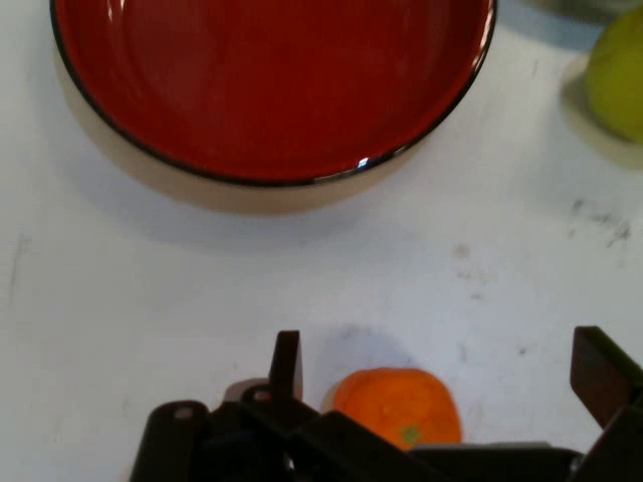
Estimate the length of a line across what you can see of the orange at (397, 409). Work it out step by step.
Actual size ~ 5.7 cm
Opposite edges: (332, 409), (456, 409)
Apparent size = 456 - 332 = 124 px
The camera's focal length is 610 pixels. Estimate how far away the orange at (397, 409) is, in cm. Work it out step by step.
Distance = focal length * actual size / apparent size = 610 * 5.7 / 124 = 28.0 cm
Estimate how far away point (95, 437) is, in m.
0.30
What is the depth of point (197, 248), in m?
0.33
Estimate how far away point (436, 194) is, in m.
0.35
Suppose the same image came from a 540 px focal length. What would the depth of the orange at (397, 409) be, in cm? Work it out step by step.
Distance = focal length * actual size / apparent size = 540 * 5.7 / 124 = 24.8 cm
